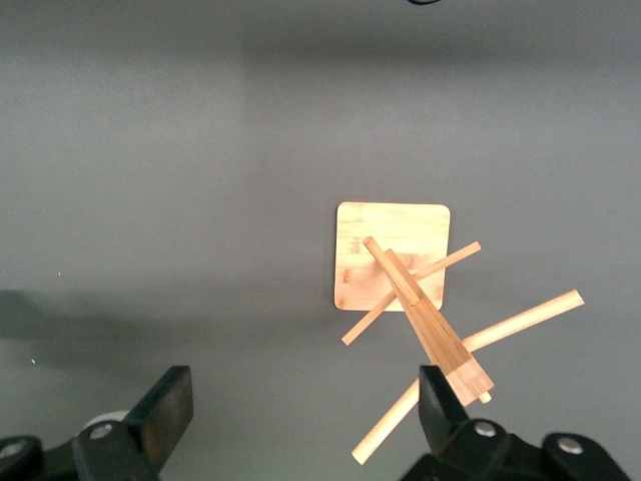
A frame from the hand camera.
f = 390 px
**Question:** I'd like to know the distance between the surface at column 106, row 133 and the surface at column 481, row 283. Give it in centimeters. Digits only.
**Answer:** 59

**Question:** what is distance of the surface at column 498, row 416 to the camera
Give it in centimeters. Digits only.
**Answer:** 62

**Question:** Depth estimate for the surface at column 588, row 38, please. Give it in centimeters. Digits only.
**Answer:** 52

